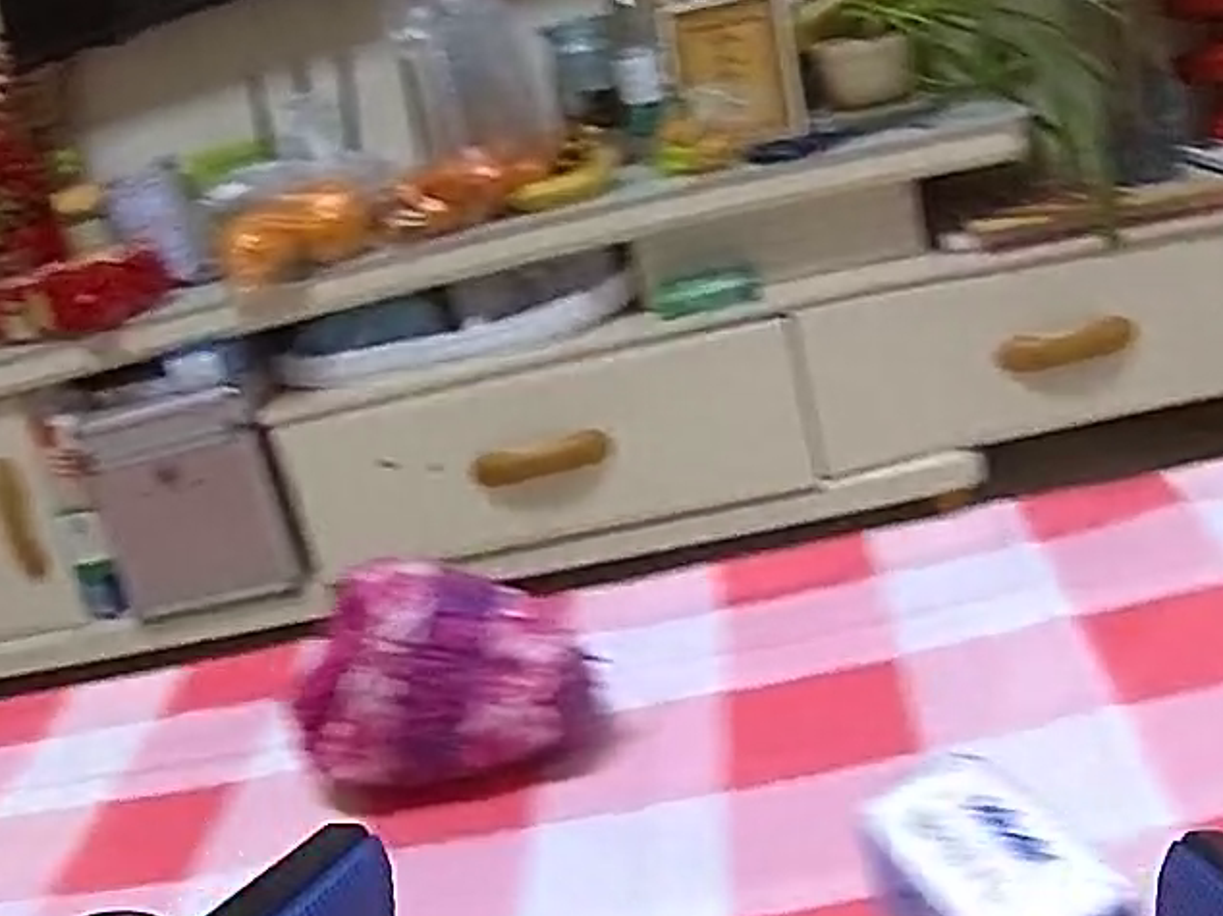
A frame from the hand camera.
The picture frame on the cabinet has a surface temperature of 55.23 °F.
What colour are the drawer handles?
Golden brown
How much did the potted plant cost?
The photo can't show what the potted plant cost.
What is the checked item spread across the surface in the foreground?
It looks like a checked tablecloth.
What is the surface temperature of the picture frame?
55.23 °F
Camera distance of the item located at 448,683 (millimeters)? Use a full sentence.
The distance between the lens and the item located at 448,683 is 401 millimeters.
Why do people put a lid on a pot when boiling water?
A lid keeps the heat in, so the water boils sooner.
